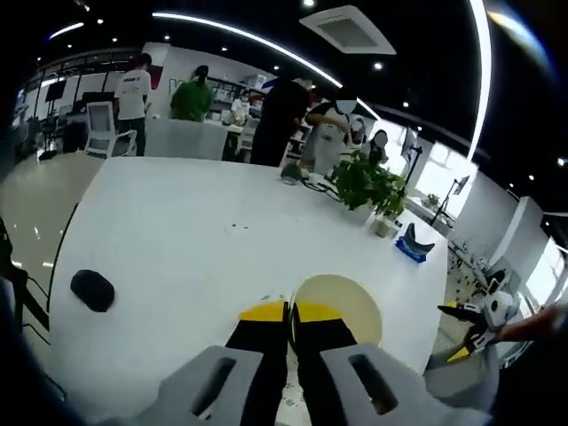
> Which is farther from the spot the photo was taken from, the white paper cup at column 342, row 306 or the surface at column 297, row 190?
the surface at column 297, row 190
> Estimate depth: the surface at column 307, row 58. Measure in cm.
~327.0 cm
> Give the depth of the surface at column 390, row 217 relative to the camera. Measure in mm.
~775 mm
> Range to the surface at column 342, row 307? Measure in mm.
~119 mm
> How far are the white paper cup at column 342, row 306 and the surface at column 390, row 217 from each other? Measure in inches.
~31.0 in
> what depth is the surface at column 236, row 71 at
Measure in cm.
~395.2 cm
